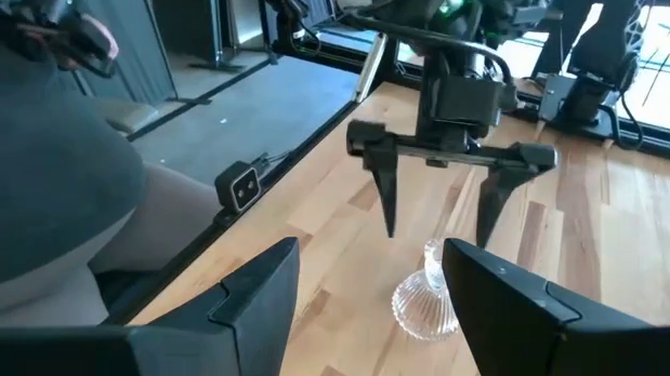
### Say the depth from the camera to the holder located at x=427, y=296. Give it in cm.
~35.5 cm.

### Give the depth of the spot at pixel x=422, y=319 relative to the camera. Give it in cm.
~33.6 cm.

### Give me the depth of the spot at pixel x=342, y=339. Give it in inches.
~12.6 in.

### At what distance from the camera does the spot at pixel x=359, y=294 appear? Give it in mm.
~356 mm.

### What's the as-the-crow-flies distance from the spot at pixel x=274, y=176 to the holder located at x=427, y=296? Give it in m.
~0.251 m.

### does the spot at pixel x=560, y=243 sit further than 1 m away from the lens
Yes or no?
No.

